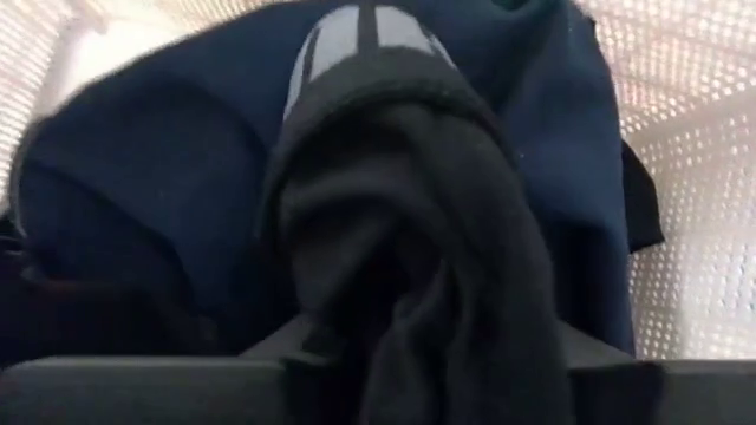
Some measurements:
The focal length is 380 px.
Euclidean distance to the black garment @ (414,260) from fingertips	46 mm
